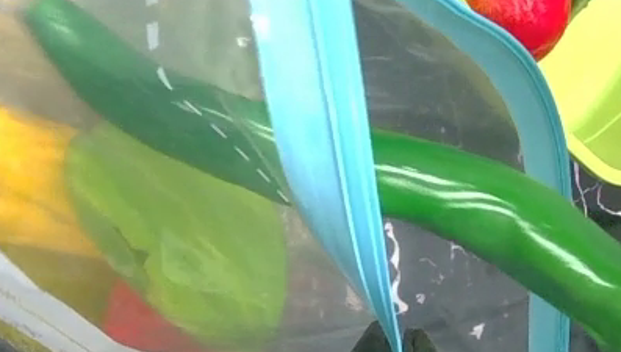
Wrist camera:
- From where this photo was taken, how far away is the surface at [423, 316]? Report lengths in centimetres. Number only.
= 42.4
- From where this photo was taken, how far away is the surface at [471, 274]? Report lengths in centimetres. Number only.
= 43.6
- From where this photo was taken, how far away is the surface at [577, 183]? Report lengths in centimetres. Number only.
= 46.7
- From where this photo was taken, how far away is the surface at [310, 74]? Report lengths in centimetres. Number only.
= 10.1
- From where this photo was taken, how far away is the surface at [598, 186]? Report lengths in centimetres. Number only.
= 47.6
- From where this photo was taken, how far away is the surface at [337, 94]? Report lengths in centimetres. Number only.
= 10.1
